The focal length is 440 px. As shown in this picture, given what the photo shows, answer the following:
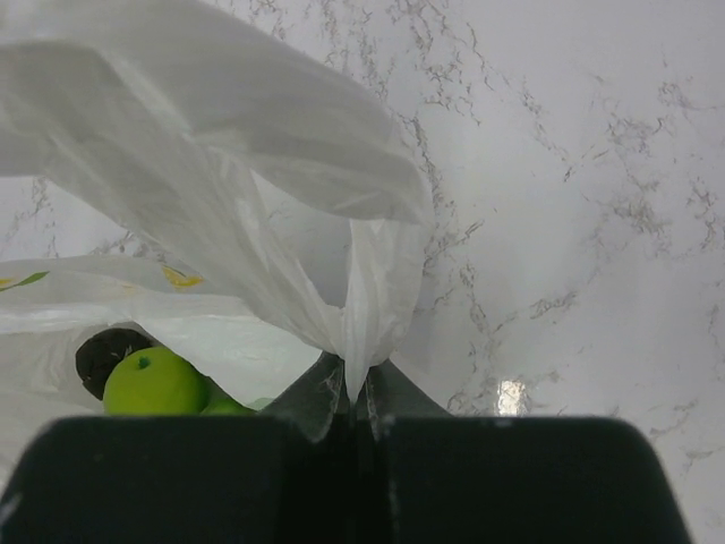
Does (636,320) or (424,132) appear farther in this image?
(424,132)

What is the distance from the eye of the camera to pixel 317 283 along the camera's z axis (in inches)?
15.47

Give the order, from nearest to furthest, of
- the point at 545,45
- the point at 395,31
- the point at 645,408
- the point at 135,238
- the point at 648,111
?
the point at 645,408
the point at 648,111
the point at 545,45
the point at 395,31
the point at 135,238

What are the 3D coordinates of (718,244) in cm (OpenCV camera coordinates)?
(26.9, -2.2, 32.9)

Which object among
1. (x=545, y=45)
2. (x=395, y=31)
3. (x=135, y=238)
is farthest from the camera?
(x=135, y=238)

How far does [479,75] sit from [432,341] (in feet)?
0.771

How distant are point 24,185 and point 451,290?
47.0 cm

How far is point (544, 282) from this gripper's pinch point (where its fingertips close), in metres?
0.251

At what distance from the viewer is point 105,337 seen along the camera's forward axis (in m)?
0.354

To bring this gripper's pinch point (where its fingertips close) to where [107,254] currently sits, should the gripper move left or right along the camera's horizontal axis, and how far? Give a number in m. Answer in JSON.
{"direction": "left", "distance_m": 0.251}

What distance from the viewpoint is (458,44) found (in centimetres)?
39.4

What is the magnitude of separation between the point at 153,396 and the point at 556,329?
12.06 inches

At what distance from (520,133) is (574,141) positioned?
0.143ft

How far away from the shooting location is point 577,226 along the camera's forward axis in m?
0.352

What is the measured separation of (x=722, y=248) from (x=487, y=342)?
18.6 cm

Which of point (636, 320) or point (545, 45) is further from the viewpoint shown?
point (545, 45)

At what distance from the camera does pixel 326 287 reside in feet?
1.282

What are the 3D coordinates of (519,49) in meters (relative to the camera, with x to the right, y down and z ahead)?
(0.138, -0.194, 0.381)

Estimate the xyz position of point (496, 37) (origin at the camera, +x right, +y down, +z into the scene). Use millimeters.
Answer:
(120, -207, 387)

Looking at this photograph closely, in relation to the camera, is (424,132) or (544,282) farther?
(424,132)

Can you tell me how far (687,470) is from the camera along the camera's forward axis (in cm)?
31.4

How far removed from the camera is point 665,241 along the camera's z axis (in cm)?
33.6

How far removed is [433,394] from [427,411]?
294 mm

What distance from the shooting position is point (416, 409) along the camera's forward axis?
80 millimetres

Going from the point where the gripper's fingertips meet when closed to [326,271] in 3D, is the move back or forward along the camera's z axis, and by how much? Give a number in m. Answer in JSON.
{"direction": "forward", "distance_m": 0.243}

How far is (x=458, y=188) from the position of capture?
14.82 inches

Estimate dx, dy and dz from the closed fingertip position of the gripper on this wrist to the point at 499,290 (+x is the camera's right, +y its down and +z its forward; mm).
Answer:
(114, -7, 209)
